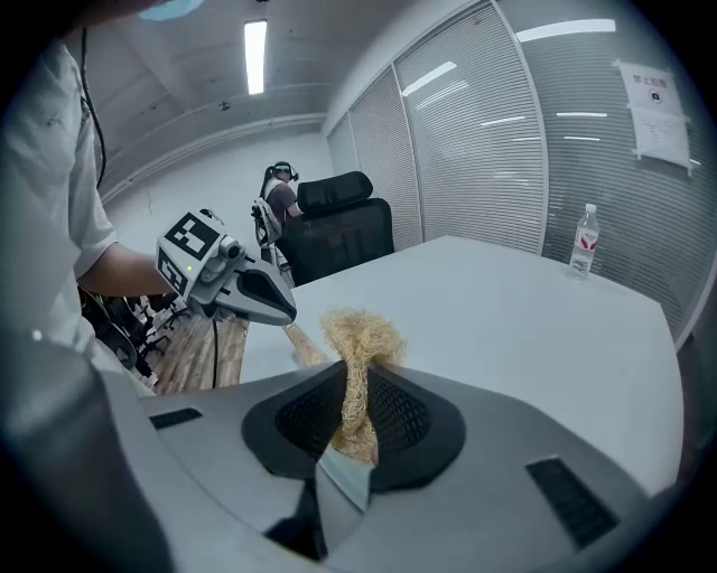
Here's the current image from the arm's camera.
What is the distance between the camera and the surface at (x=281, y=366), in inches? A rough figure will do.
11 in
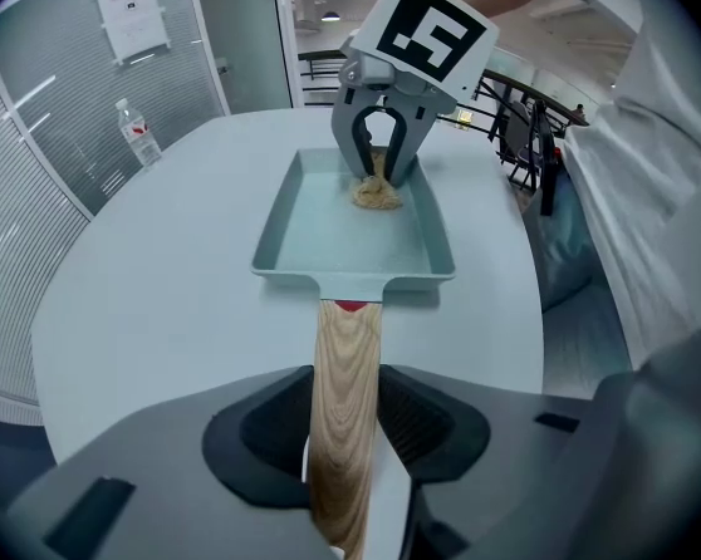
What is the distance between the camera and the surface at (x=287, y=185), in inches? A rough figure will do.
7 in
